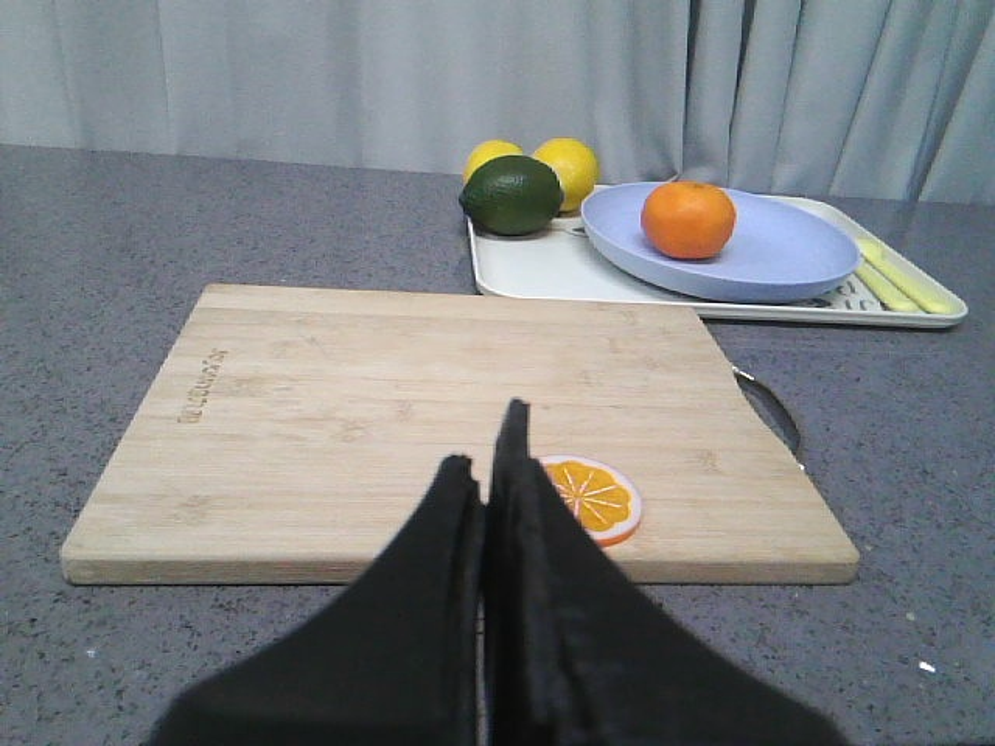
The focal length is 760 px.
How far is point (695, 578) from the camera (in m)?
0.328
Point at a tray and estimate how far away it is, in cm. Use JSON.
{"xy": [551, 264], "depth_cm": 61.8}
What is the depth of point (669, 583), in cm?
33.0
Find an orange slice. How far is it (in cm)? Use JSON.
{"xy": [599, 496], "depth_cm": 34.5}
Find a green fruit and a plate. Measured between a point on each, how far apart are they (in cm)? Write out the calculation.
Green fruit: pixel (513, 195), depth ≈ 62.3 cm
Plate: pixel (785, 255), depth ≈ 67.4 cm
Difference in the image plane ≈ 24.4 cm
Depth difference = 67.4 − 62.3 = 5.1 cm
Distance = √(difference in the image plane² + depth difference²) = √(24.4² + 5.1²) = 24.9 cm
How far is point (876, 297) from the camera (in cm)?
61.1
